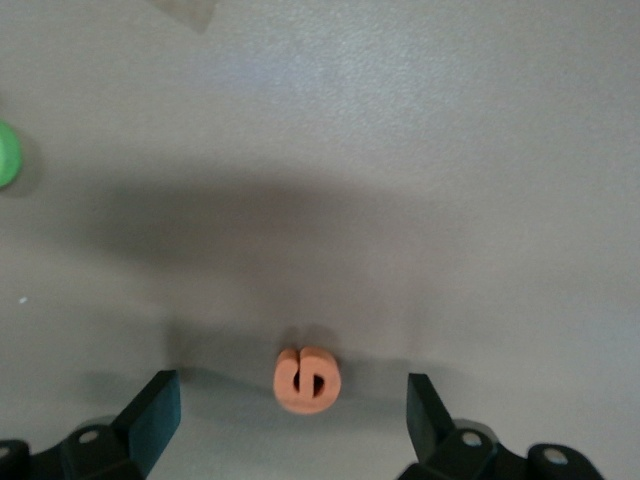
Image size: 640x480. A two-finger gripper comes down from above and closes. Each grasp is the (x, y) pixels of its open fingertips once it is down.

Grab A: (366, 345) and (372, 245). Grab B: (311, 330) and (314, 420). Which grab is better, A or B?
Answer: B

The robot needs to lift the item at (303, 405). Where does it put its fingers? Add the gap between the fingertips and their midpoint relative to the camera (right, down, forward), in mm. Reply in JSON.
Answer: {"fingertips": [[248, 382], [367, 372]], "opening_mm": 47, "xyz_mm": [-6, 54, 152]}

